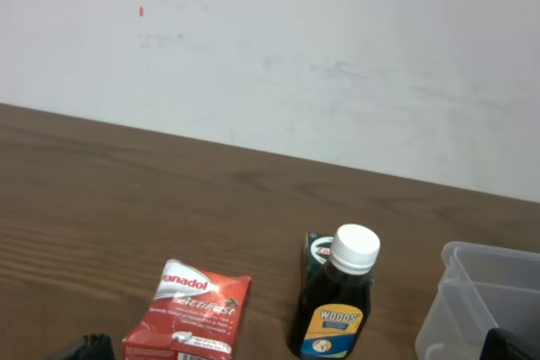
**Question:** Quick one: left or right to line the gripper up with the dark bottle?
**Answer:** right

**Question:** With the white cap at pixel (355, 245) held fixed, is a leftward move what the gripper needs to line up with it? Answer yes or no.
**Answer:** no

